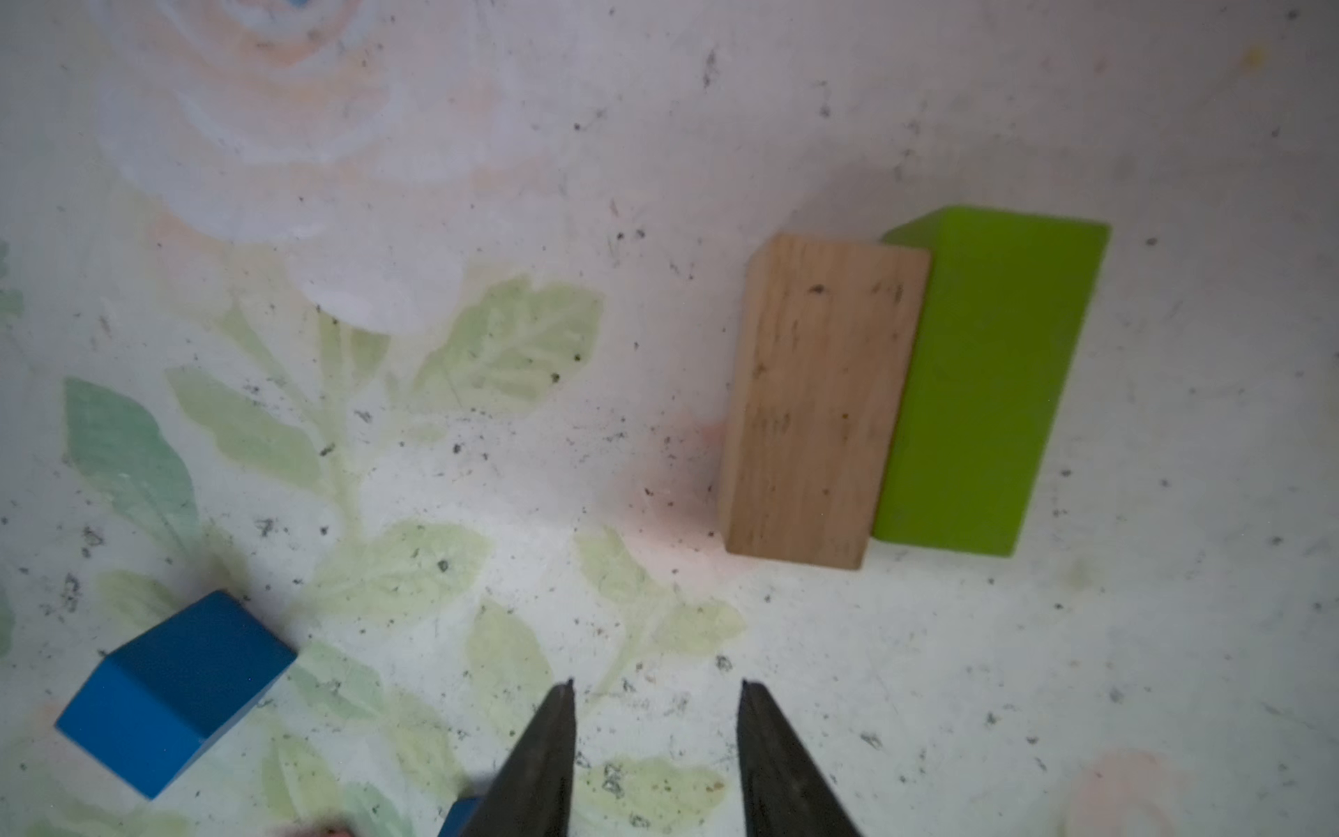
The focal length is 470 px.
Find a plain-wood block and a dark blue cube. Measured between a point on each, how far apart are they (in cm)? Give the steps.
Plain-wood block: pixel (834, 298), depth ≈ 8.5 cm
Dark blue cube: pixel (174, 687), depth ≈ 11.9 cm
Difference in the image plane ≈ 17.6 cm
Depth difference = 11.9 - 8.5 = 3.4 cm
Distance = √(difference in the image plane² + depth difference²) = √(17.6² + 3.4²) = 17.9 cm
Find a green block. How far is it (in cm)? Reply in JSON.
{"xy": [1015, 266], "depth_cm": 8.3}
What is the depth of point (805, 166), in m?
0.108
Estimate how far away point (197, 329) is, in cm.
12.3
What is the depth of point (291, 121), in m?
0.111
